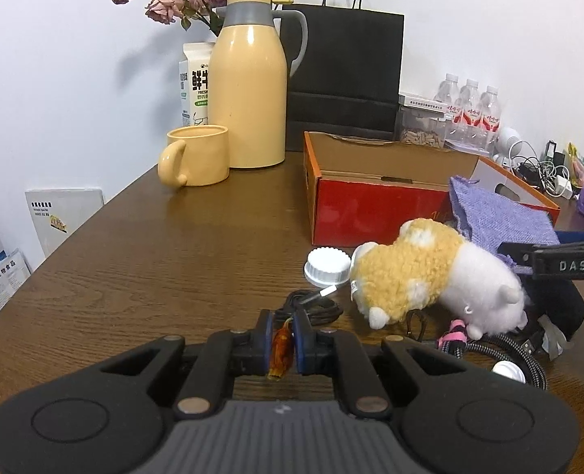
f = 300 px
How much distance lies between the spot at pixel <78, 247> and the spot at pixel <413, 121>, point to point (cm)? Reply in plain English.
Measured point to point, the spot at pixel <78, 247> and the spot at pixel <413, 121> are 62.3 cm apart.
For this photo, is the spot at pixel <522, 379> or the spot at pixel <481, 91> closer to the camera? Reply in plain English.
The spot at pixel <522, 379> and the spot at pixel <481, 91> differ in depth, and the closer of them is the spot at pixel <522, 379>.
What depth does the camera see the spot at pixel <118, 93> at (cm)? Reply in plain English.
The depth of the spot at pixel <118, 93> is 67.0 cm.
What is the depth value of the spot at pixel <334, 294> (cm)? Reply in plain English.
The estimated depth of the spot at pixel <334, 294> from the camera is 24.0 cm.
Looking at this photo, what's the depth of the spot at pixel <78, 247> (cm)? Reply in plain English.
The camera sees the spot at pixel <78, 247> at a depth of 27.8 cm.
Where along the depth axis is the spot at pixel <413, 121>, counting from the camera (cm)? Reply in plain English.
Along the camera's viewing axis, the spot at pixel <413, 121> is 56.7 cm out.
